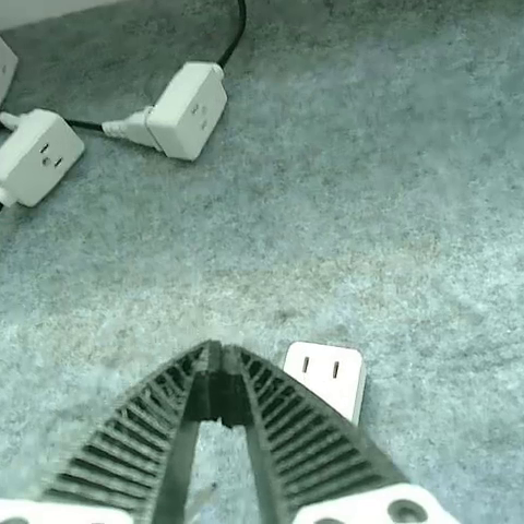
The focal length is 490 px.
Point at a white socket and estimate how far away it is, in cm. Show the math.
Position in the image: (323, 374)
Opposite edges: (297, 342), (362, 392)
Size in pixels = √((362 − 297)² + (392 − 342)²) = 82 px
Physical size ≈ 3.4 cm
Distance = focal length × physical size / size in pixels = 490 × 3.4 / 82 = 20.3 cm
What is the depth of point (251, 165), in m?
0.28
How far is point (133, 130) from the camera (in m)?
0.30
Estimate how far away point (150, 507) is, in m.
0.08
